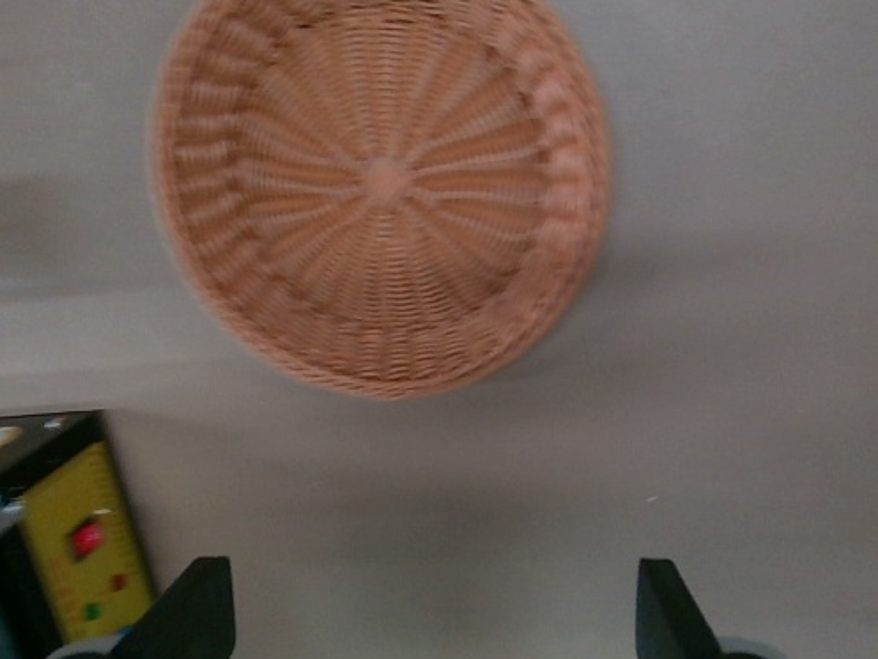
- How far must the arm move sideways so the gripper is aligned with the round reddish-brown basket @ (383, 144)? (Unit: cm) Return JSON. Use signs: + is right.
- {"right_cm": -6.1}
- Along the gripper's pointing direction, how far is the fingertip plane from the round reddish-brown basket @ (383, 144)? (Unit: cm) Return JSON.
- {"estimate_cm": 34.1}
